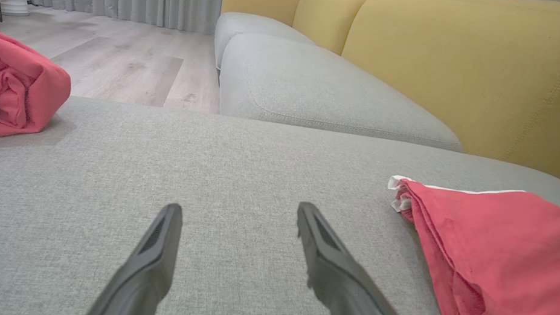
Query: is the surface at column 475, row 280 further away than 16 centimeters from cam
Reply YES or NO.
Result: YES
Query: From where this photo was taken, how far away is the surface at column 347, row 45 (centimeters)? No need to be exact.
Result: around 166 centimeters
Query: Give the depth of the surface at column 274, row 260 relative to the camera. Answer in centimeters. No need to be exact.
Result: around 21 centimeters
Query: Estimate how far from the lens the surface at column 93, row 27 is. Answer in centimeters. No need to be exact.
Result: around 256 centimeters
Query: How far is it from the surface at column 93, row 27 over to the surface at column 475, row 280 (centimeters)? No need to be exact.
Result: around 323 centimeters
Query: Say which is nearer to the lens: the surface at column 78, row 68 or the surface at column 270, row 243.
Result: the surface at column 270, row 243
